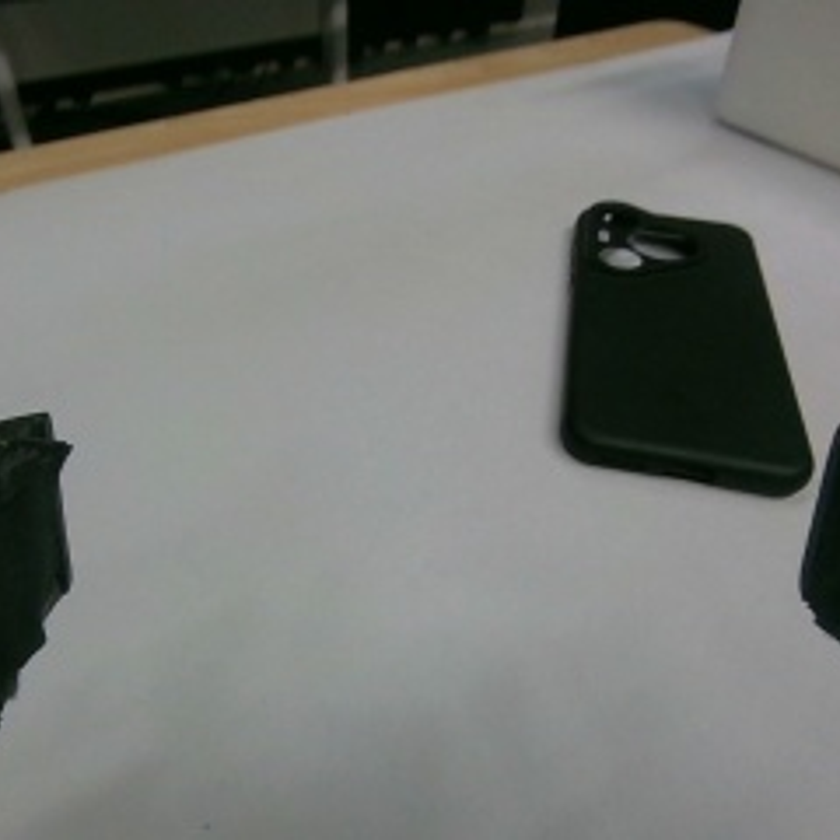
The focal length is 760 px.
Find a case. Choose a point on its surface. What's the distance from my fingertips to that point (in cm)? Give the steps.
Where the fingertips would meet: pixel (428, 471), depth ≈ 11.4 cm
Case: pixel (677, 351), depth ≈ 27.2 cm
Forward = object depth − fingertip depth = 27.2 − 11.4 = 15.8 cm
Right of the fingertips ≈ 10.3 cm
Down from the fingertips ≈ -3.2 cm
Total distance = √(forward² + right² + down²) = √(15.8² + 10.3² + (-3.2)²) = 19.1 cm
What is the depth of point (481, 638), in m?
0.196
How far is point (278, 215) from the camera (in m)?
0.362
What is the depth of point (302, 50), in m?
2.086
